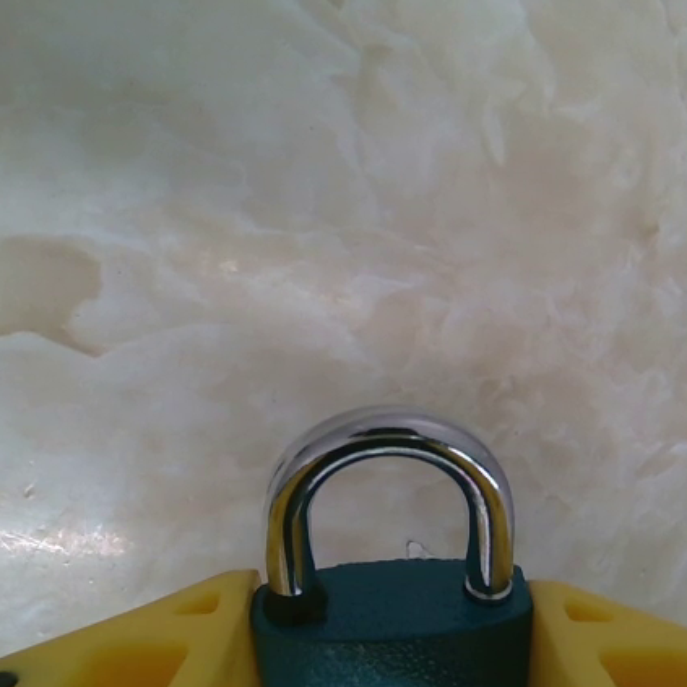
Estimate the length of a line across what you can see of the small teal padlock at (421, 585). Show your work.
Real span ≈ 3.6 cm
Opposite edges: (263, 585), (525, 585)
Span in the image = 525 - 263 = 262 px
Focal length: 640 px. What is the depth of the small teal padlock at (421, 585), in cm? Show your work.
Depth = focal length * real span / span in the image = 640 * 3.6 / 262 = 8.8 cm
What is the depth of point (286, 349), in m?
0.190
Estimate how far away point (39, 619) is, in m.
0.177
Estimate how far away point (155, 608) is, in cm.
8.0
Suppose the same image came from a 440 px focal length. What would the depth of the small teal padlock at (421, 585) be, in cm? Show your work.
Depth = focal length * real span / span in the image = 440 * 3.6 / 262 = 6.0 cm
